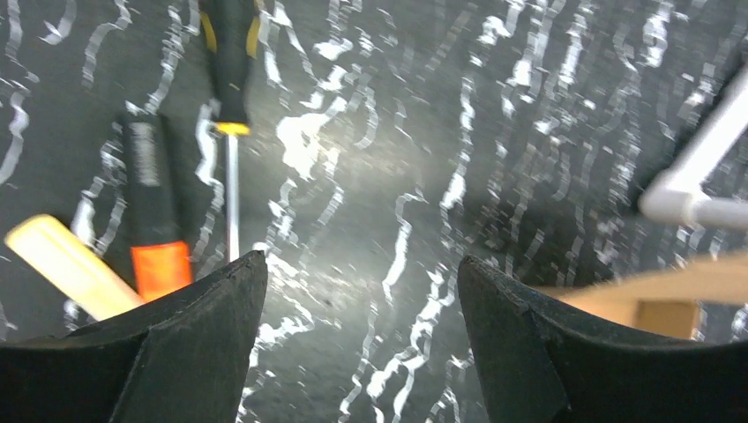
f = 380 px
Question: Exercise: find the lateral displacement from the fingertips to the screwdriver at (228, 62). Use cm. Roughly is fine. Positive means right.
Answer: -7

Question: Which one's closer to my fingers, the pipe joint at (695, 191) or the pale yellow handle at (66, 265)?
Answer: pale yellow handle

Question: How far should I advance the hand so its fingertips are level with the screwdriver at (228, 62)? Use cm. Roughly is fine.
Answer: 11

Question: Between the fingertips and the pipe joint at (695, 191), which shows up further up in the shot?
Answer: the pipe joint at (695, 191)

